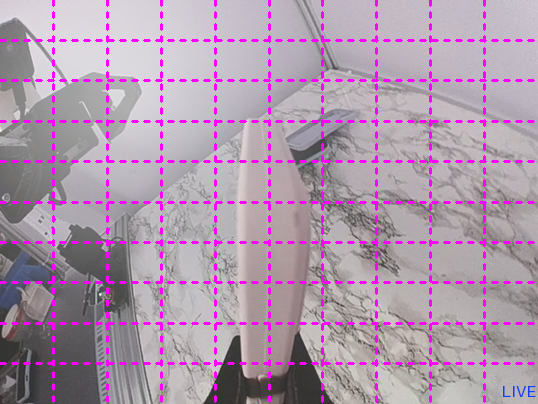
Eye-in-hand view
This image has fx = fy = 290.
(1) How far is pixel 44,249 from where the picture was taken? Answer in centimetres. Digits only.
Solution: 68.2
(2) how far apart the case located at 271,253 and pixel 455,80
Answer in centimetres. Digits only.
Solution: 57.5
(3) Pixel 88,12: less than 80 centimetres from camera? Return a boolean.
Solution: true
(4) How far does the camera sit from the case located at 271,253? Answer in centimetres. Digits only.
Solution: 5.2
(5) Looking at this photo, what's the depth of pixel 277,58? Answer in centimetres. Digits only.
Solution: 72.9
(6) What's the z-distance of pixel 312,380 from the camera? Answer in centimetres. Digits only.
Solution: 6.1
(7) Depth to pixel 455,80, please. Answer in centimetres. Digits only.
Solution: 43.0
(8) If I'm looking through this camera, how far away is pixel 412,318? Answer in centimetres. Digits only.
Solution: 26.9
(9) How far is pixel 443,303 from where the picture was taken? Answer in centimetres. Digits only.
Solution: 26.1
